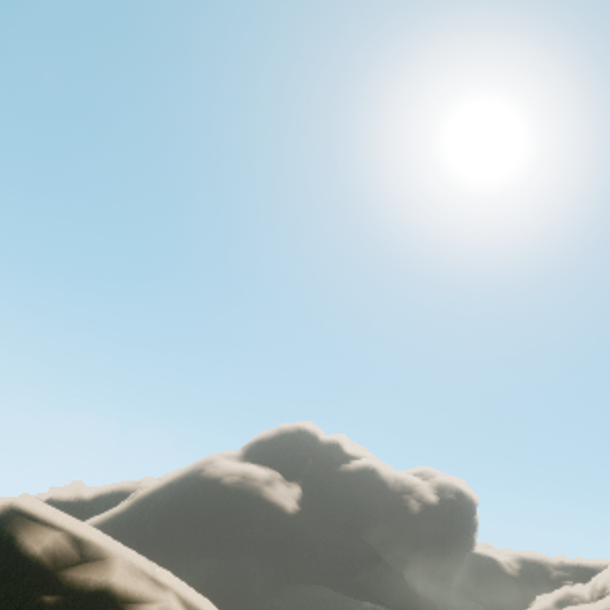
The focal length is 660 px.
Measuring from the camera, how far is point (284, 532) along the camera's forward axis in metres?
74.9

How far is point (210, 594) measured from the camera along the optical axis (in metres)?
64.4

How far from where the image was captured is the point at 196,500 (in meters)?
74.7

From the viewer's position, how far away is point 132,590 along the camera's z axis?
22.8 feet

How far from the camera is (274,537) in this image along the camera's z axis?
7454 cm

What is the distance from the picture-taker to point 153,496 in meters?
78.0

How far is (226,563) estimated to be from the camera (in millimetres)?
67678

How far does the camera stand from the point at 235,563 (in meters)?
67.2

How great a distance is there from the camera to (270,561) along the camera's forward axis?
230ft
